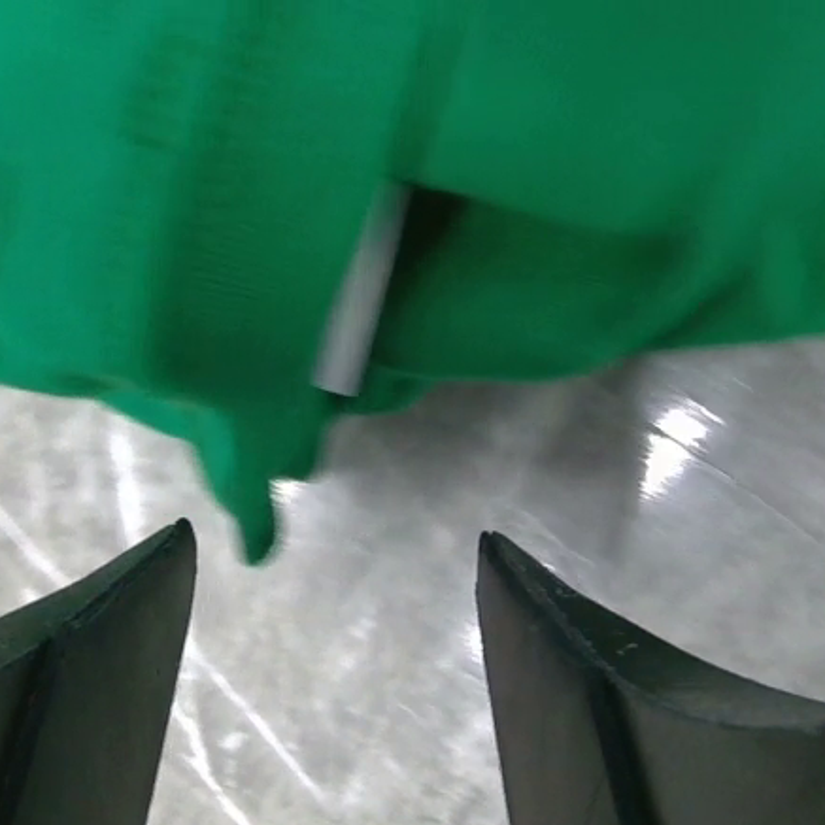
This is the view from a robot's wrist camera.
Prompt: Robot, is the green cloth @ (53,197) under 5.3cm from your finger tips? True or false?
Response: false

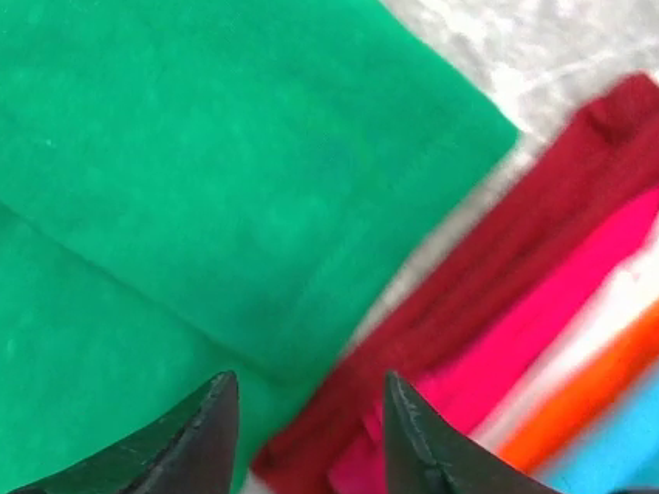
Prompt: Robot, is the green cloth @ (126,172) under 11cm from your finger tips? True or false?
Response: true

